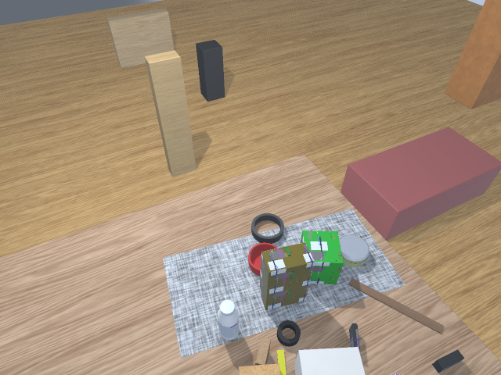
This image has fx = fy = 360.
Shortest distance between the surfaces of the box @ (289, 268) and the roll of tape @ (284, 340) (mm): 42
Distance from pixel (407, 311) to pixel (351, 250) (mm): 190
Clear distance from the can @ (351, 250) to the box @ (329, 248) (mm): 10
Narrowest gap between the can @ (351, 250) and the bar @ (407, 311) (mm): 32
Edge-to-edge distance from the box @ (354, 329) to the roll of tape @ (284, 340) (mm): 113
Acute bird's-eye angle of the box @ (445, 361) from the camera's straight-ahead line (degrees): 67
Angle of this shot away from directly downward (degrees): 44
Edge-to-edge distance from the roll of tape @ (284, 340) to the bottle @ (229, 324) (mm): 87
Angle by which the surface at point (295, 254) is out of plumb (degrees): 90
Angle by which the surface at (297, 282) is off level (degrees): 90
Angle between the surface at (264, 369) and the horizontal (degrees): 0
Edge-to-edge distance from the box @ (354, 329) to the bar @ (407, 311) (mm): 101
